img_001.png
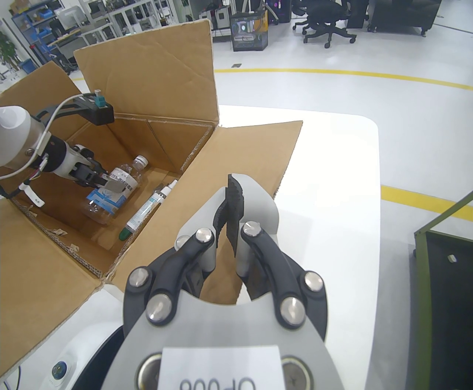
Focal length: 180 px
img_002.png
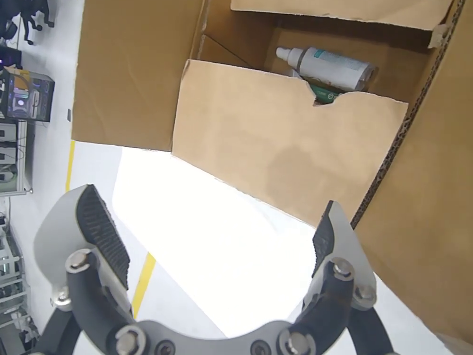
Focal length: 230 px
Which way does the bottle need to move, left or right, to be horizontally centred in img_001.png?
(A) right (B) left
A

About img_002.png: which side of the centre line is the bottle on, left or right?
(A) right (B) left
A

